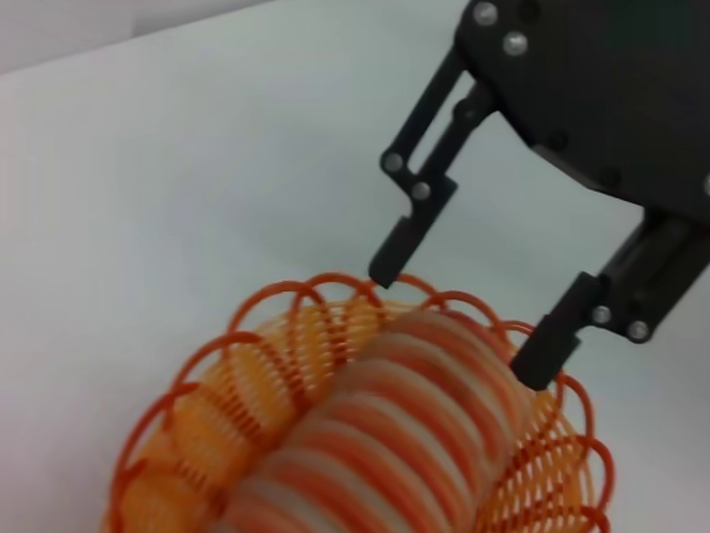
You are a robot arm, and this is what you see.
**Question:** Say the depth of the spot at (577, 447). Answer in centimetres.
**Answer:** 28.3

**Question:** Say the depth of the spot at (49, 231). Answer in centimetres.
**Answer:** 35.0

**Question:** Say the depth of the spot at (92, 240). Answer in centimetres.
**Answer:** 35.3

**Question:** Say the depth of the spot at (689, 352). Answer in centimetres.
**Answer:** 41.7

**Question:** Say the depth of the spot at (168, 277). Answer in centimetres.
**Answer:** 34.9

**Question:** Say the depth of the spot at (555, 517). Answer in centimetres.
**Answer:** 26.5

